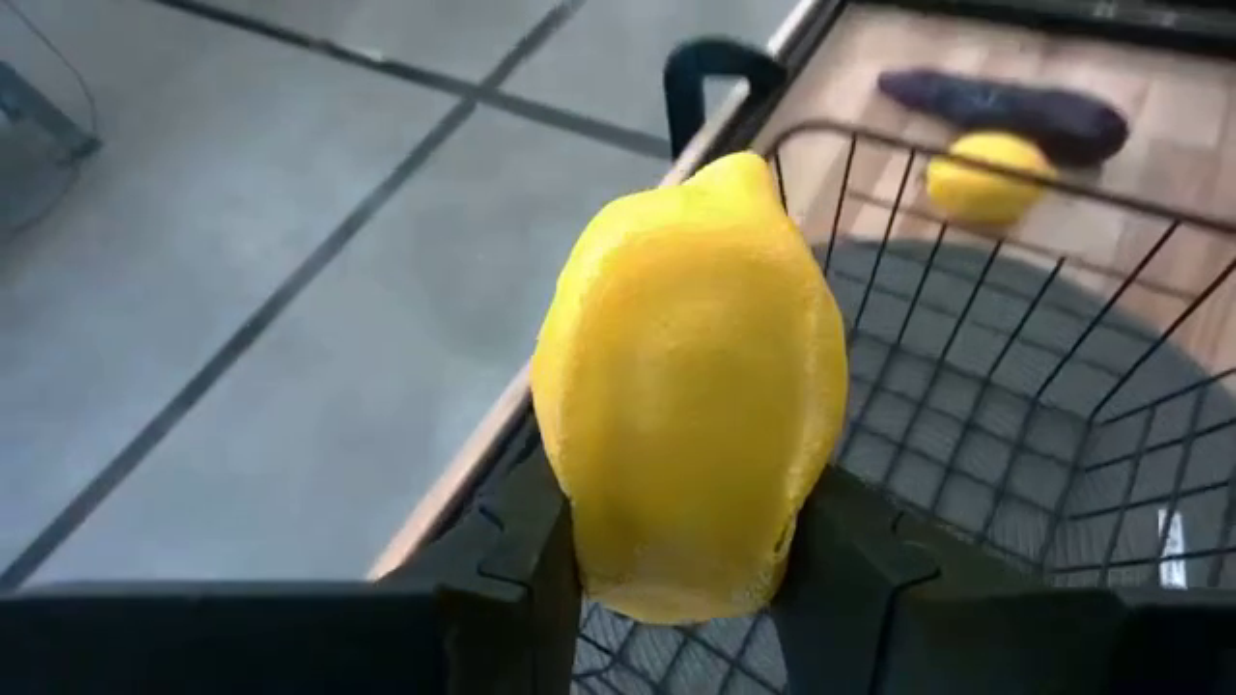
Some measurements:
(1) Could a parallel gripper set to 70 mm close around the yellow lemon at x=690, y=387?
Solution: yes
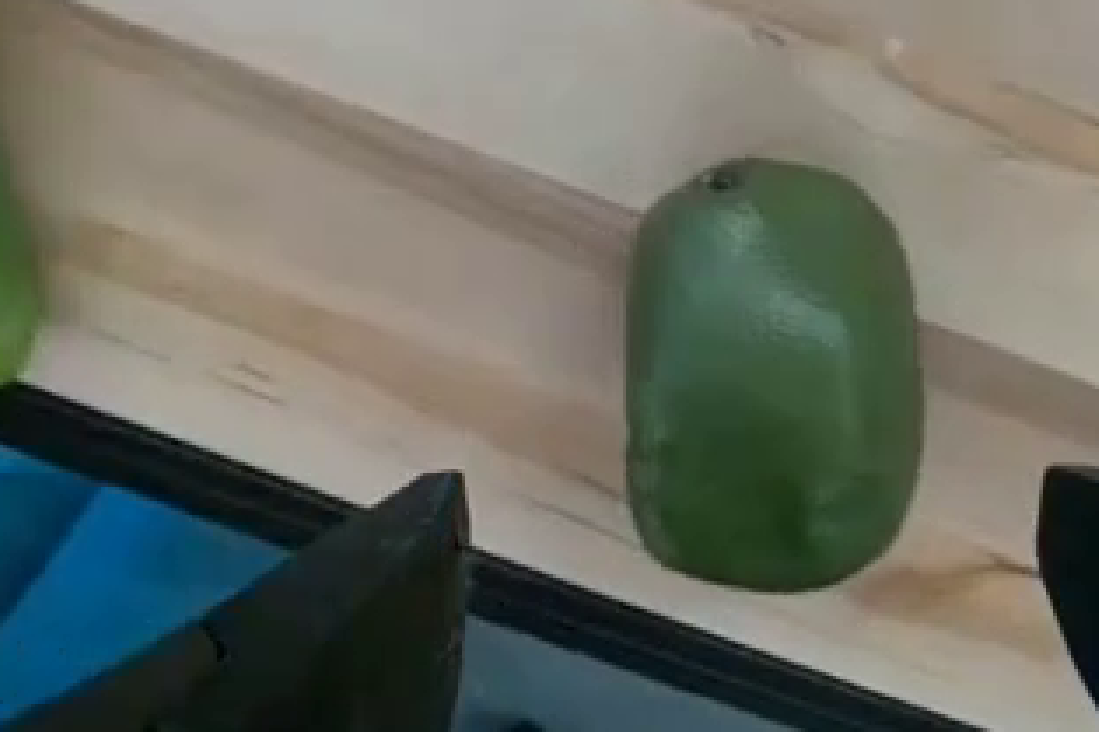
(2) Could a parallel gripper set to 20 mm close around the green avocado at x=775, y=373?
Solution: no
